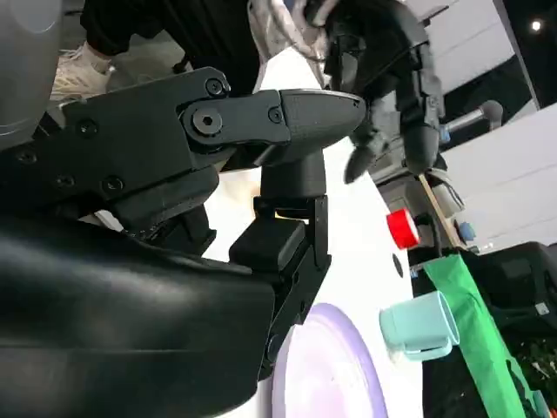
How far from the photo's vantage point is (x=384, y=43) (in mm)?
247

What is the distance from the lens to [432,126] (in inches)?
9.51

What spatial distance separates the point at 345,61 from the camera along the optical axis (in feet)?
0.87
